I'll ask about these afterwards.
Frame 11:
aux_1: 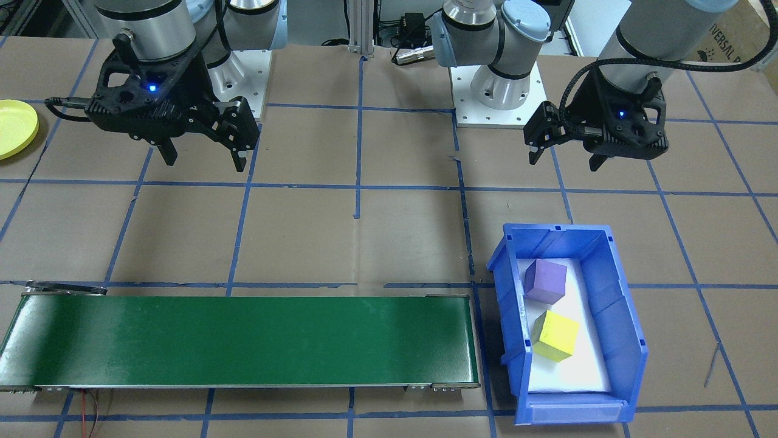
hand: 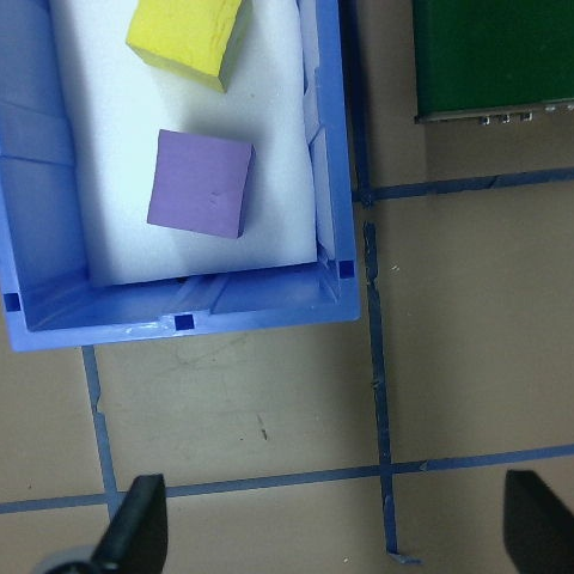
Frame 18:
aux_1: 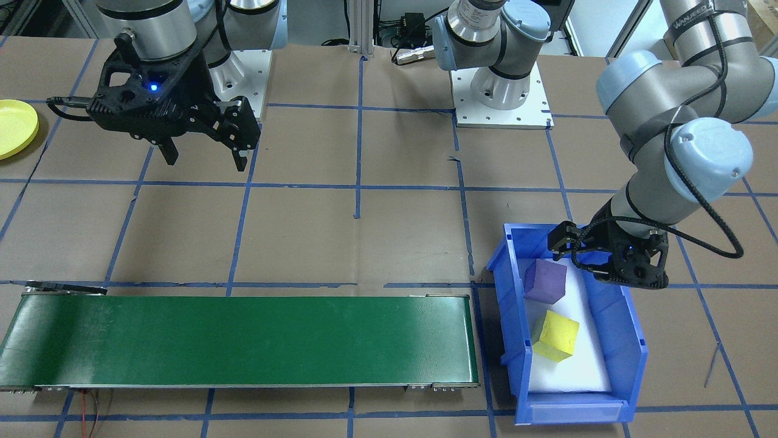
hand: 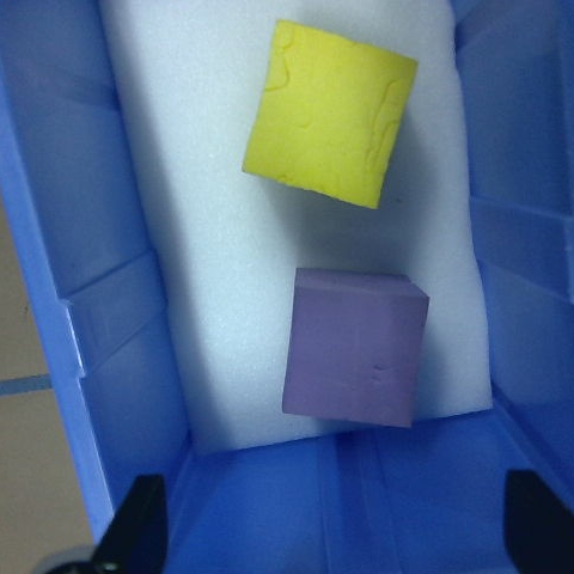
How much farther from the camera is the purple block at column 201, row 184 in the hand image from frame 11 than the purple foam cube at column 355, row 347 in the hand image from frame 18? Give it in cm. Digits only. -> 10.4
